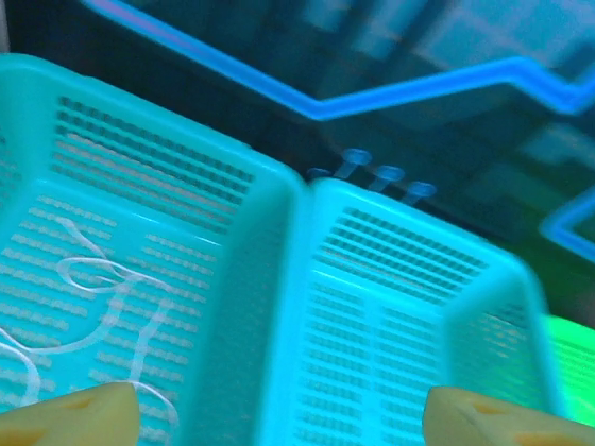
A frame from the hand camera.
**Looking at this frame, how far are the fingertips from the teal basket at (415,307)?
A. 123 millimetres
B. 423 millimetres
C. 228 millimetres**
B. 423 millimetres

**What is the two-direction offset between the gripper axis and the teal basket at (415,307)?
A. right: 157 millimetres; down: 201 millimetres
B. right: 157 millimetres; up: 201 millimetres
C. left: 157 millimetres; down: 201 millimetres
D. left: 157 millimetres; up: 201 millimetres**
A. right: 157 millimetres; down: 201 millimetres

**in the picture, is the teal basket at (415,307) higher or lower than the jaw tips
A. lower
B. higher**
B. higher

